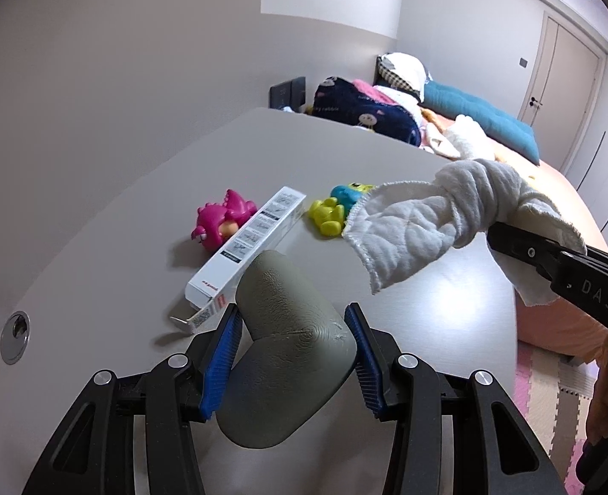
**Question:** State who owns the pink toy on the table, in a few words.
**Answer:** Can't tell from the photo

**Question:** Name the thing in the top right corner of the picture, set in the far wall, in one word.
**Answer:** Door

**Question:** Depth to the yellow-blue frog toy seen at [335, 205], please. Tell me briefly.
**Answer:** About 0.261m.

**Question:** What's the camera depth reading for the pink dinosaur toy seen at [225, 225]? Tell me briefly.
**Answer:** Approximately 0.216m.

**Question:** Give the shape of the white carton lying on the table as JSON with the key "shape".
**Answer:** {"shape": "long rectangular box"}

